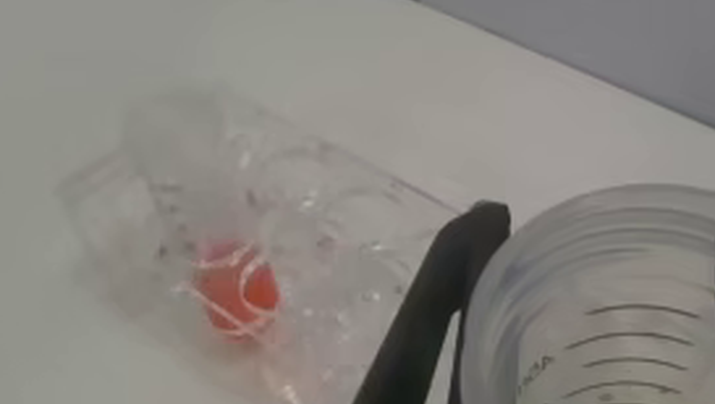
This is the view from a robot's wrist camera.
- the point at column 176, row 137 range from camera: 11.0 in
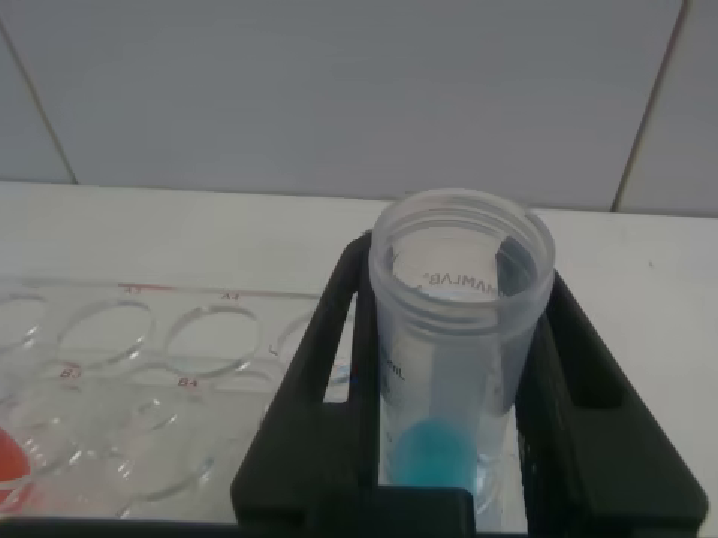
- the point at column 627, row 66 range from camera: 10.7 in
